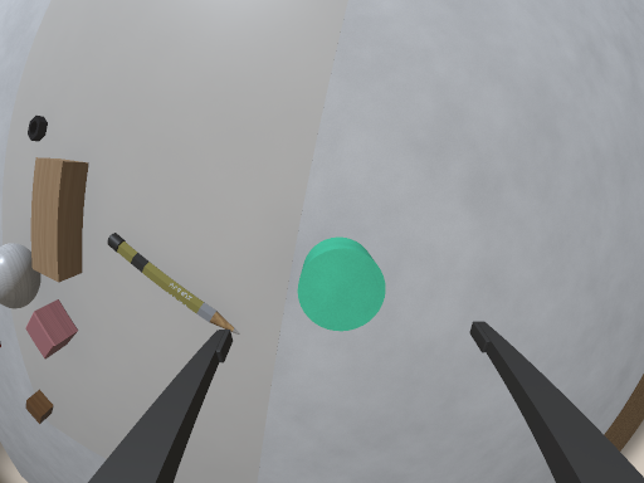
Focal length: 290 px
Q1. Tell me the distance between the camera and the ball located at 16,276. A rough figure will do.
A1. About 5 inches from the camera.

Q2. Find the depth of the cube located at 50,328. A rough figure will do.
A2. Looks like 6 inches.

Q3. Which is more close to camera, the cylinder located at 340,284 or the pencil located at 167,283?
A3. The cylinder is closer.

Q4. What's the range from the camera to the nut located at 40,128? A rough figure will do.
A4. 6 inches from the camera.

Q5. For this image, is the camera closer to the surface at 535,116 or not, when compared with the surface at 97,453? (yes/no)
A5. Yes

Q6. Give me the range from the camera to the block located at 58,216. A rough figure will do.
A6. Roughly 5 inches from the viewpoint.

